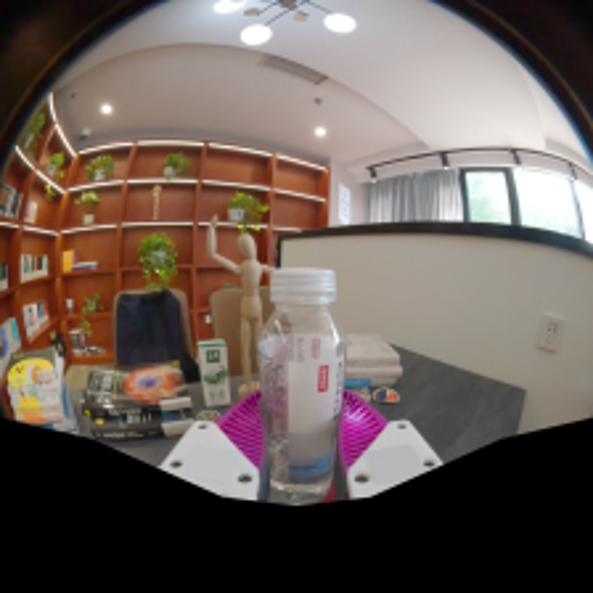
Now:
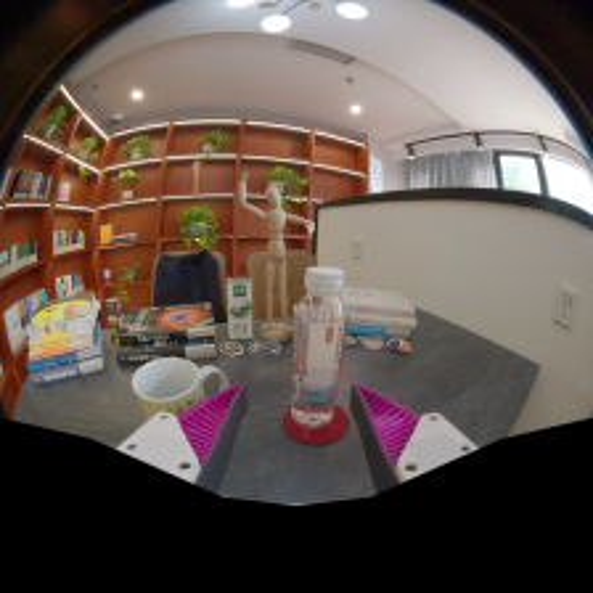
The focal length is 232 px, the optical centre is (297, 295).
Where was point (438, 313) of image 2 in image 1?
[416, 350]
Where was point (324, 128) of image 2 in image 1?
[286, 152]
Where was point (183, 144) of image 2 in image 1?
[145, 166]
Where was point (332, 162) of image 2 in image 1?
[293, 188]
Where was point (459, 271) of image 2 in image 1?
[438, 307]
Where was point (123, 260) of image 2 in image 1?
[84, 290]
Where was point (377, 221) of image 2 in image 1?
[347, 255]
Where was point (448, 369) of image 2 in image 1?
[439, 414]
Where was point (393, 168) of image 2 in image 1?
[354, 191]
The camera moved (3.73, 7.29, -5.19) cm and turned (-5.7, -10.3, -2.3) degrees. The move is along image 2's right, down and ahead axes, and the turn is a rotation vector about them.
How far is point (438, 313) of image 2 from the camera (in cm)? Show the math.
Match in image 1: (416, 350)
Lens distortion: too large to triangulate
Depth: about 66.3 cm
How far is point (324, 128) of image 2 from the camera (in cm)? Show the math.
Match in image 1: (286, 152)
Lens distortion: too large to triangulate
Depth: about 223.9 cm
